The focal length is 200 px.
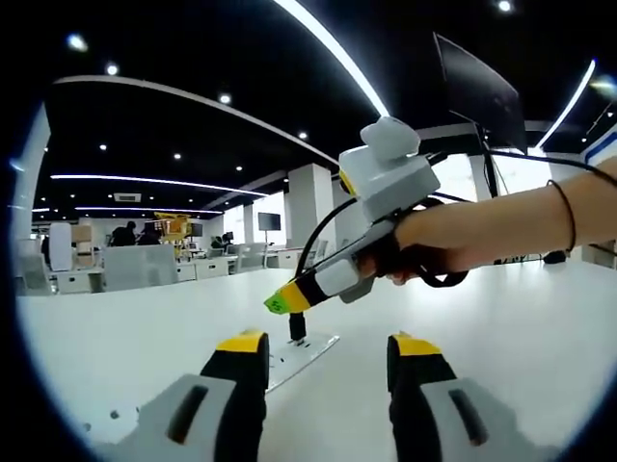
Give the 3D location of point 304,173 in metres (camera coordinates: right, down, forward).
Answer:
(-0.432, -1.410, 4.359)

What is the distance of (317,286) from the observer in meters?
0.160

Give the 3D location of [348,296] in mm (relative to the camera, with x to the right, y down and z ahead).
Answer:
(22, 52, 170)

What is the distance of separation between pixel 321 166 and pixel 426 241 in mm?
4973

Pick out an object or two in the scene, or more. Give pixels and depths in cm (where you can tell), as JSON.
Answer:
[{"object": "table", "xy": [116, 327]}, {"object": "flat pale plate", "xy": [314, 352], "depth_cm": 17.9}, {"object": "small black plug", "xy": [298, 325], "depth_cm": 19.3}]

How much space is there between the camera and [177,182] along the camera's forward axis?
12.895 feet

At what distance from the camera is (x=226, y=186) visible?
519.2cm

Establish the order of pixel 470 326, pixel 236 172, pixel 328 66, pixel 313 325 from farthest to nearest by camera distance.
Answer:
pixel 236 172 > pixel 328 66 > pixel 313 325 > pixel 470 326

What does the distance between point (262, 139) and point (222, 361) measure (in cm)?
393.6

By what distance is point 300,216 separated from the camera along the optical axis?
4.366 m

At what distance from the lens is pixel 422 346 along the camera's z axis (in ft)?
0.269

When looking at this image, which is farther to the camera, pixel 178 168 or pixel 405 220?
pixel 178 168

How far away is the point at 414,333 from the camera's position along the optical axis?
0.636 ft

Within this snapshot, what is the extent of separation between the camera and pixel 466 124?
277.7 cm

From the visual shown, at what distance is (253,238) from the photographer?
5888 mm

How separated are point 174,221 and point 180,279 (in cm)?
71.4

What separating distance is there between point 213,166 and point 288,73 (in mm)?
2993
